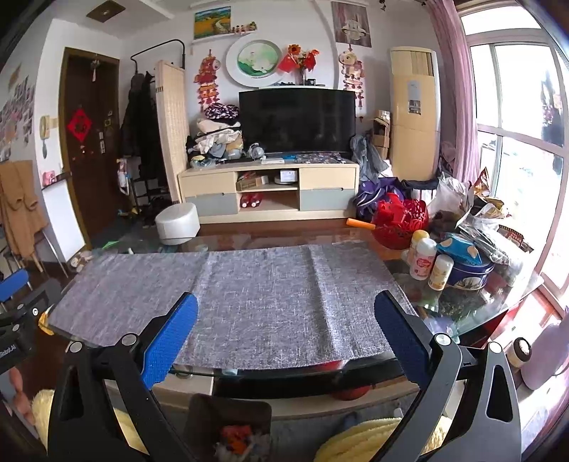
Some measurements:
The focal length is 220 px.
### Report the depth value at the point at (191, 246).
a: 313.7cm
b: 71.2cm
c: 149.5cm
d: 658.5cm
b

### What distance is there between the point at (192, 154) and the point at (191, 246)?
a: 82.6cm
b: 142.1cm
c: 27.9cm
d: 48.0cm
b

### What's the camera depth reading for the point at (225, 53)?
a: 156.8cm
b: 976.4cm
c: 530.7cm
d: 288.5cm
a

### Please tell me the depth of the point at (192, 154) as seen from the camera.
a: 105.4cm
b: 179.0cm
b

